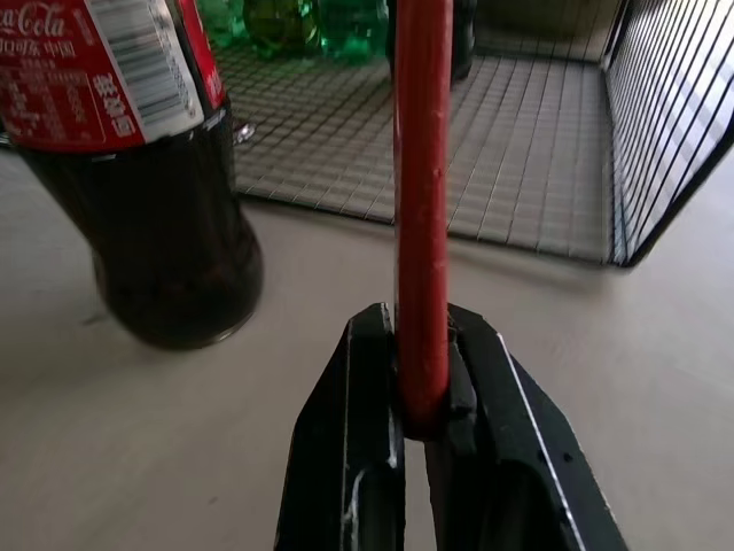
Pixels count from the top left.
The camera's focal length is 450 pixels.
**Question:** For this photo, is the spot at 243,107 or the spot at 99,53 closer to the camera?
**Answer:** The spot at 99,53, by the look of it.

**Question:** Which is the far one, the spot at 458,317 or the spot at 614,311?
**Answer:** The spot at 614,311 sits farther back.

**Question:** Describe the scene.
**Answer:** A black gripper holds a red stick-like object upright above a pale grey surface. A bottle of dark drink with a red label stands on the left. Behind is a black wire basket with green bottle-like items at the back.

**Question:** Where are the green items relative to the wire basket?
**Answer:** The green items are in the wire basket, towards the back.

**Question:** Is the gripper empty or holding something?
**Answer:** Holding something

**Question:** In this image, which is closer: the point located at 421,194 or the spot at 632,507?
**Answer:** The point located at 421,194 is closer.

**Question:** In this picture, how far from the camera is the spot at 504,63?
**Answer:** Roughly 33.8 centimetres from the viewpoint.

